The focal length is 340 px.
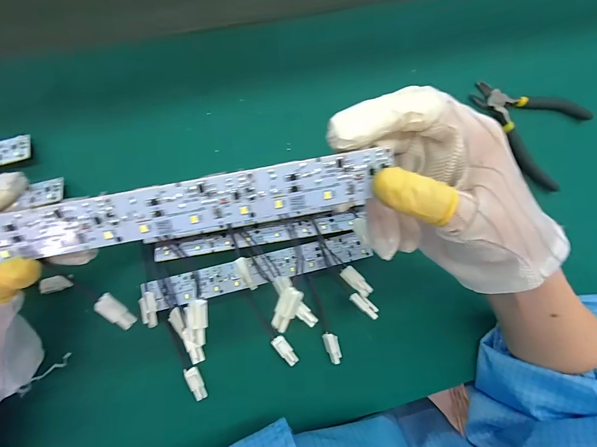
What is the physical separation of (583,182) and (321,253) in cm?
66.2

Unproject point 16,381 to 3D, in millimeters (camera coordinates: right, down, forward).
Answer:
(-171, 96, 194)

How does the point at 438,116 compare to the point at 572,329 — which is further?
the point at 572,329

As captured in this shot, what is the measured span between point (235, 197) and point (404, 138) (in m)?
0.09

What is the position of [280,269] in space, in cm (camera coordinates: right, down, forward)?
(-1.6, 3.9, 28.4)

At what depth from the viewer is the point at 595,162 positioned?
0.66 m

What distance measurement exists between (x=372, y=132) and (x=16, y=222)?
0.16 m

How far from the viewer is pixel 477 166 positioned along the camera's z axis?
0.17m

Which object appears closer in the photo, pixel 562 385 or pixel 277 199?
pixel 277 199

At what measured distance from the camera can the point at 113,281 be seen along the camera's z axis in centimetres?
26.6

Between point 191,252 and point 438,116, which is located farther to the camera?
point 191,252

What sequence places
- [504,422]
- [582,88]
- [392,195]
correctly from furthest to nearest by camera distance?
1. [582,88]
2. [504,422]
3. [392,195]

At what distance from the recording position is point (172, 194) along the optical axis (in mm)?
151

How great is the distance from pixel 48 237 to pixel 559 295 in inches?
11.93

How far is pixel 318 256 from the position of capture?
293mm

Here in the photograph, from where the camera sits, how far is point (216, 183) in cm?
15.3

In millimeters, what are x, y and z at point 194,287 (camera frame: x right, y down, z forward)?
(-85, 53, 270)

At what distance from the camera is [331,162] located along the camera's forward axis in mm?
158

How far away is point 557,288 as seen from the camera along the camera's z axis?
231 millimetres

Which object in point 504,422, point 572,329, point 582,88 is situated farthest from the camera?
point 582,88

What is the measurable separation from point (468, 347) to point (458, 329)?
0.064 feet

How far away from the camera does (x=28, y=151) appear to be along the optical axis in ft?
0.83

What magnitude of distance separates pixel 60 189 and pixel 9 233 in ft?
0.41
